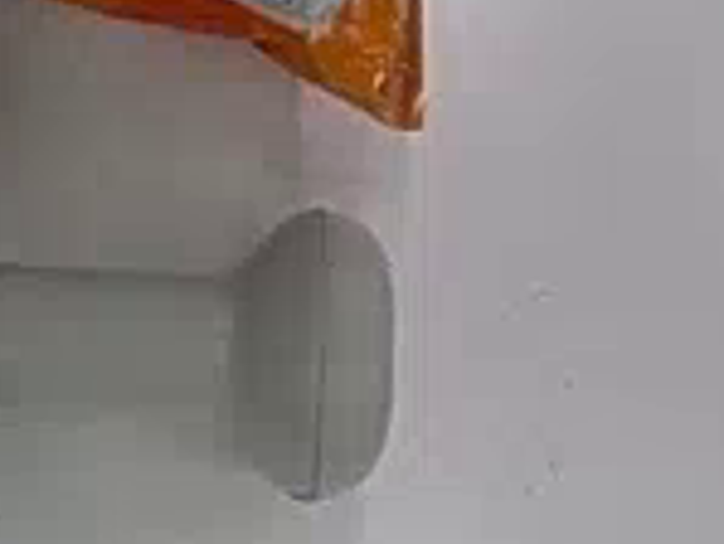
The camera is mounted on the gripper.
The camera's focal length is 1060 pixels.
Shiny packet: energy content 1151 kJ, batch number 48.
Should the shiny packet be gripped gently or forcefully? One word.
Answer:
Gently
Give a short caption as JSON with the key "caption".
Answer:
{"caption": "A rounded grey object on a pale surface, below the corner of a shiny packet"}
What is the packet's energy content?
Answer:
The packet's energy content is 1151 kJ.
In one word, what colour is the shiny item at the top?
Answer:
Orange
Which of the surface at (119, 60) and the point at (308, 361) is the camera farther from?
Answer:
The surface at (119, 60).
